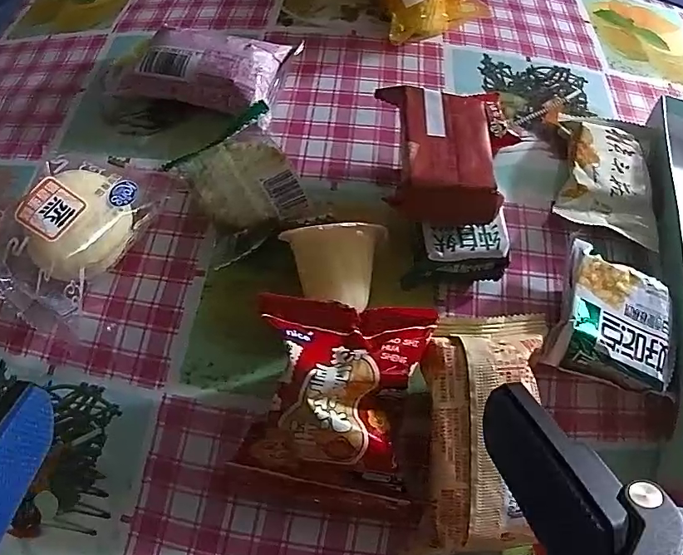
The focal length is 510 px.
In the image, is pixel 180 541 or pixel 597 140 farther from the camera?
pixel 597 140

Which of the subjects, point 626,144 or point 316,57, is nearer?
point 626,144

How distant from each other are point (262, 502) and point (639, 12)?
46.4cm

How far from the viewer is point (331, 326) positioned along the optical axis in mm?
199

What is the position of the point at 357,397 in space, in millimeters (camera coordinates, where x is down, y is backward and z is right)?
(44, -185, 7)

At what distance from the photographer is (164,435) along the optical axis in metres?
0.209

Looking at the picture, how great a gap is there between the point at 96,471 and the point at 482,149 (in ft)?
0.738

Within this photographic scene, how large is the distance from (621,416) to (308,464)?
15.0 cm

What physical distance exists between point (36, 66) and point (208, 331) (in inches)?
10.41

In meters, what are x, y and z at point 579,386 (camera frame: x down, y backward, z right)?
(0.053, -0.221, 0.114)

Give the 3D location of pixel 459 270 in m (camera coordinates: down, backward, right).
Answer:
(-0.003, -0.232, 0.055)

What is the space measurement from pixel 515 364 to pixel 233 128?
0.187 meters

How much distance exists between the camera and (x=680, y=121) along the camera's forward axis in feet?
0.887

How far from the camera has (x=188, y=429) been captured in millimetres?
211

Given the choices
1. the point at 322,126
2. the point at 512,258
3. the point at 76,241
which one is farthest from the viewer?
the point at 322,126

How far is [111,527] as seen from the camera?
0.188 metres

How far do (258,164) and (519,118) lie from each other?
0.163m

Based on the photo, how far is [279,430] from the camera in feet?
0.605

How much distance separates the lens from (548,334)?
212 mm

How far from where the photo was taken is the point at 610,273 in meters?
0.215

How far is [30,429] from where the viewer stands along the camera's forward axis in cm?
8.6

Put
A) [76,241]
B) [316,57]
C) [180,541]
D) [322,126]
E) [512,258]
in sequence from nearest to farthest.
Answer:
[180,541] < [76,241] < [512,258] < [322,126] < [316,57]

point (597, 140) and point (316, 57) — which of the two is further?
point (316, 57)
